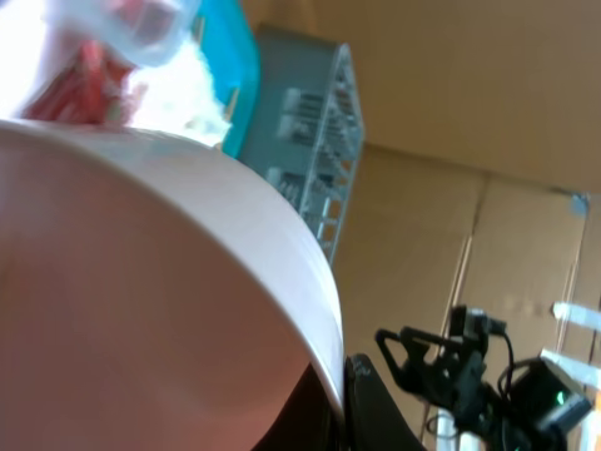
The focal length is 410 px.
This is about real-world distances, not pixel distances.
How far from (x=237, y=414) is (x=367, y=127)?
0.99 metres

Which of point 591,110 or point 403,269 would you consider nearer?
point 591,110

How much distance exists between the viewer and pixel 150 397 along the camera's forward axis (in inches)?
5.72

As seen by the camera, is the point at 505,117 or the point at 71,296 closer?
the point at 71,296

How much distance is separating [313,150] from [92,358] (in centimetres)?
36.9

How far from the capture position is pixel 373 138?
3.653ft

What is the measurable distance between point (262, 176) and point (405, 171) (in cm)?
78.5

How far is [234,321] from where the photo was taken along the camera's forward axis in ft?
0.44

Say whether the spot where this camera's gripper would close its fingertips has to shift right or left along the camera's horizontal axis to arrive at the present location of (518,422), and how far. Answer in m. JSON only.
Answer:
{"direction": "right", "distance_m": 0.240}

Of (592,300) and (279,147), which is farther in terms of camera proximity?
(592,300)

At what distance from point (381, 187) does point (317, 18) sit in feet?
1.91

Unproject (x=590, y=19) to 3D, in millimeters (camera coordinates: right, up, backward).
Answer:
(400, 286, -519)

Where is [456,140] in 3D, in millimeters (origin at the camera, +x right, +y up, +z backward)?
(391, 212, -984)

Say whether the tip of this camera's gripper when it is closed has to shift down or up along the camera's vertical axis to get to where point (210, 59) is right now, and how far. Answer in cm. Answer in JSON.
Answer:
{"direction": "up", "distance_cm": 19.0}

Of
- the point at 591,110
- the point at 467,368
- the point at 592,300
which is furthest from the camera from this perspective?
the point at 592,300

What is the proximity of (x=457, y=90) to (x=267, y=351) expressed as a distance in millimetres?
783

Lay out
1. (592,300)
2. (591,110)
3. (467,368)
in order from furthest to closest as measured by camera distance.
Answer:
(592,300) → (591,110) → (467,368)

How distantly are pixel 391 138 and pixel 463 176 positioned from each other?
258mm

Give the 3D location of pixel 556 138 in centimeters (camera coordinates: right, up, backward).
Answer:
(56.0, 19.1, -83.2)

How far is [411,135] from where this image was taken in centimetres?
103.5

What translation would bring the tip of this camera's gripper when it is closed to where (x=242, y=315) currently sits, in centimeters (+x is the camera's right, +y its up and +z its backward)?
(-2.7, 0.6, -3.7)

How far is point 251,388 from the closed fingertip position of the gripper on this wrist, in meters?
0.06

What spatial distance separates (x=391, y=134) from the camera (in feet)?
3.48

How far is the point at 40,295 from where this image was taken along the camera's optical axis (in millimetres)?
133

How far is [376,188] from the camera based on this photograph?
118.0cm

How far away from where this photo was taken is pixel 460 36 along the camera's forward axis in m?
0.63

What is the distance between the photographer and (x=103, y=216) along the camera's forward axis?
4.86 inches
